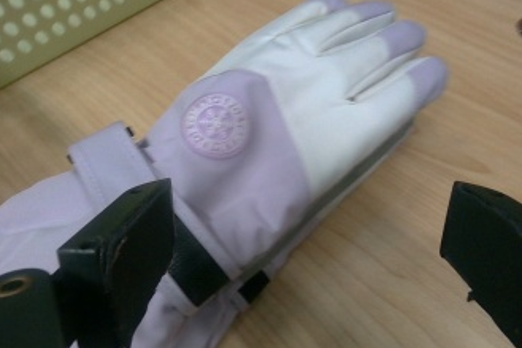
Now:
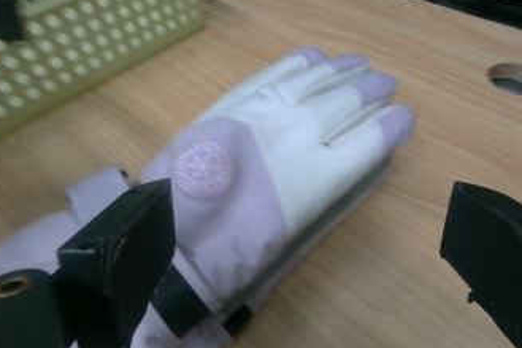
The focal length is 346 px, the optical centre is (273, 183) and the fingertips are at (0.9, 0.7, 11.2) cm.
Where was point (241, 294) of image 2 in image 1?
[261, 260]
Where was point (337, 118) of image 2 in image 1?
[363, 70]
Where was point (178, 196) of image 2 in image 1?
[190, 156]
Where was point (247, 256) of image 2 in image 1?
[268, 220]
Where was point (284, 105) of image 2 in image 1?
[305, 55]
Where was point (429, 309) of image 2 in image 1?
[451, 275]
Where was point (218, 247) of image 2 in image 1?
[235, 210]
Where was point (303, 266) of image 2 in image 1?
[320, 230]
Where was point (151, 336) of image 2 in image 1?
[168, 305]
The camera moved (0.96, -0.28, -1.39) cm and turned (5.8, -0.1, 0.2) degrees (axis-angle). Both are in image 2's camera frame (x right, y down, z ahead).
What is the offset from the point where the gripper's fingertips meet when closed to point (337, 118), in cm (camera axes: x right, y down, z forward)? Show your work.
Same point in image 1: (363, 70)
Lens distortion: small
Corrected for the turn = (363, 70) rotated by (-5.8, 0.1, -0.2) degrees = (361, 107)
Shift in x = 361 - 337 = 24 px
Pixels from centre = 361 - 273 = 88 px
Depth = (focal length * move right - pixels from centre * move ahead) / shift = (346 * 0.96 - 88 * (-1.39)) / 24 = (332.16 - (-122.32)) / 24 = 454.48 / 24 = 18.9 cm
Right of the camera = (x - centre x) * depth / focal length = (337 - 273) * 18.9 / 346 = 3.5 cm
Down from the camera = (y - centre y) * depth / focal length = (118 - 183) * 18.9 / 346 = -3.6 cm
From the fingertips = (right, down, depth) - fingertips = (3.5, -3.6, 18.9) - (0.9, 0.7, 11.2) = (2.6, -4.3, 7.7) cm
Is that point where the fingertips would close? no
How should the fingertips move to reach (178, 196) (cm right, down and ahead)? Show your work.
Same point in image 1: (190, 156)
Lens distortion: small
Corrected for the turn = (190, 156) rotated by (-5.8, 0.1, -0.2) degrees = (191, 191)
Shift in x = 191 - 178 = 13 px
Pixels from centre = 191 - 273 = -82 px
Depth = (focal length * move right - pixels from centre * move ahead) / shift = (346 * 0.96 - (-82) * (-1.39)) / 13 = (332.16 - 113.98) / 13 = 218.18 / 13 = 16.8 cm
Right of the camera = (x - centre x) * depth / focal length = (178 - 273) * 16.8 / 346 = -4.6 cm
Down from the camera = (y - centre y) * depth / focal length = (196 - 183) * 16.8 / 346 = 0.6 cm
From the fingertips = (right, down, depth) - fingertips = (-4.6, 0.6, 16.8) - (0.9, 0.7, 11.2) = (-5.5, -0.1, 5.6) cm
Is that point where the fingertips would close? no
